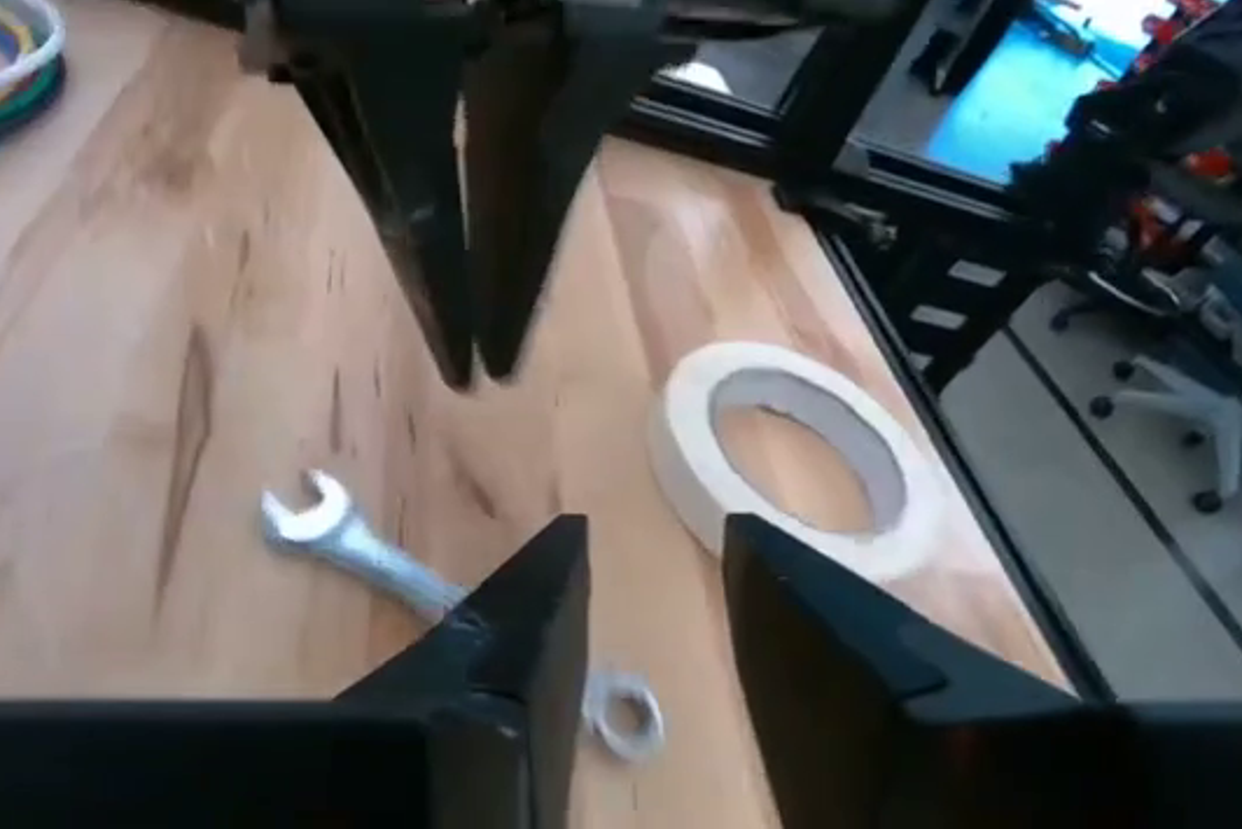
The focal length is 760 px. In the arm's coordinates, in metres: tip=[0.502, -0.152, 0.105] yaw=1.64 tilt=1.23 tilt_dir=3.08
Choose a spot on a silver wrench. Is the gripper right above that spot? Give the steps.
Silver wrench: at (381, 556)
Where the gripper would land: (497, 818)
Offset right in the image ≈ -0.040 m
Offset up in the image ≈ 0.061 m
Image right, in the arm's axes = (cos(yaw), sin(yaw)) = (cos(1.64), sin(1.64)) = (-0.069, 0.998)
Image up, in the arm's axes = (-sin(yaw), cos(yaw)) = (-0.998, -0.069)
Move = offset right × image right + offset up × image up = -0.040 × (-0.069, 0.998) + 0.061 × (-0.998, -0.069) = (-0.058, -0.044) m
New position = tip + move = (0.502, -0.152) + (-0.058, -0.044) = (0.444, -0.196) m
Length of the move = √((-0.058)² + (-0.044)²) = 0.073 m
Lined up (within 0.02 m)? 0.073 ≥ 0.02, so no
